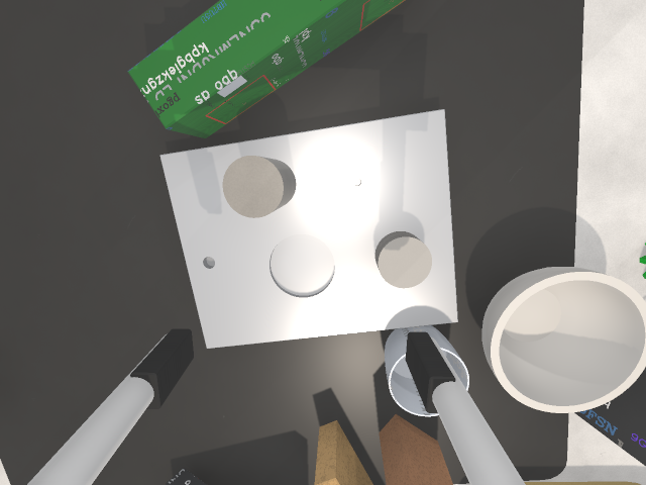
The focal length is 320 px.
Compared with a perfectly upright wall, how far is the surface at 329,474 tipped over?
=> 1°
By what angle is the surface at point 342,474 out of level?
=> 90°
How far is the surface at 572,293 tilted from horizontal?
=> 49°
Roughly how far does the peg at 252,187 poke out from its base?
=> 0.04 meters
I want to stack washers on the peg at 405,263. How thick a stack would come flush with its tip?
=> 0.02 meters
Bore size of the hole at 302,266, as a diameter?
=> 0.04 meters
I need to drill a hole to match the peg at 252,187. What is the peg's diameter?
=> 0.03 meters
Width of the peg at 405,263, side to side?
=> 0.03 meters
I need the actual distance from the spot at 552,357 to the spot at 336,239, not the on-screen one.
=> 0.17 meters
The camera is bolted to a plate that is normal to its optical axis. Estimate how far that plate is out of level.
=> 13°
